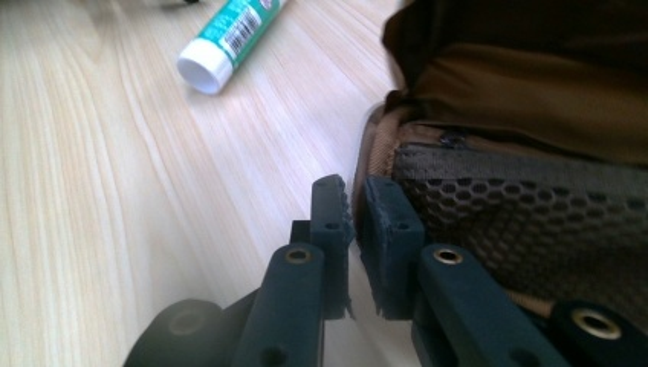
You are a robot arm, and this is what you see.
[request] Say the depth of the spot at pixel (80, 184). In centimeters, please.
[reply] 16.1 cm
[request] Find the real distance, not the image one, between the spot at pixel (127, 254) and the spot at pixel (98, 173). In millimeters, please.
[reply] 51 mm
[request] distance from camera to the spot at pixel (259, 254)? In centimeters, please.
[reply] 13.5 cm
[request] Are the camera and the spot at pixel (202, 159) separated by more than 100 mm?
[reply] yes
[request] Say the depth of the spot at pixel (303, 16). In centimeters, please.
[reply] 21.4 cm
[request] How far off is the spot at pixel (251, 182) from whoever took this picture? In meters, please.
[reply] 0.153 m
